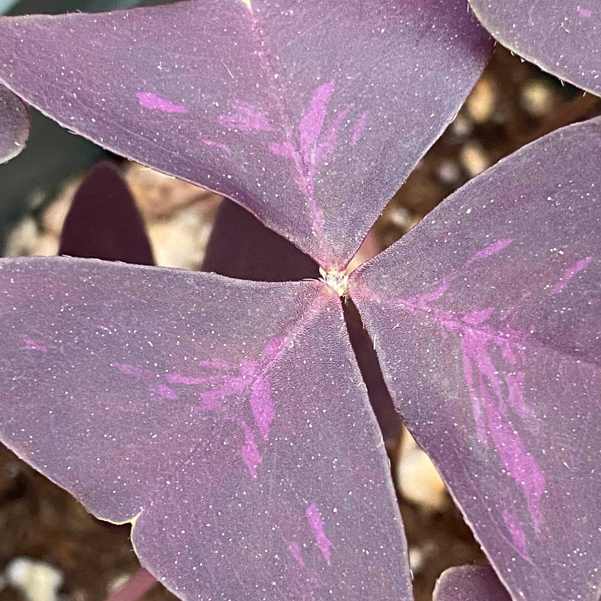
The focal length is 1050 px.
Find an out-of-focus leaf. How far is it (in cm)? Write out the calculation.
Location: (105, 221)
Edges: (89, 172), (118, 259)
Size in the image = sqrt((118 - 89)^2 + (259 - 172)^2) = 92 px
Actual size: about 1.0 cm
Distance from the camera = focal length * actual size / size in the image = 1050 * 1.0 / 92 = 11.4 cm
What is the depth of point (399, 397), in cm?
9.3
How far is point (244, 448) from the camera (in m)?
0.09
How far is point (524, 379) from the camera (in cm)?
9.2
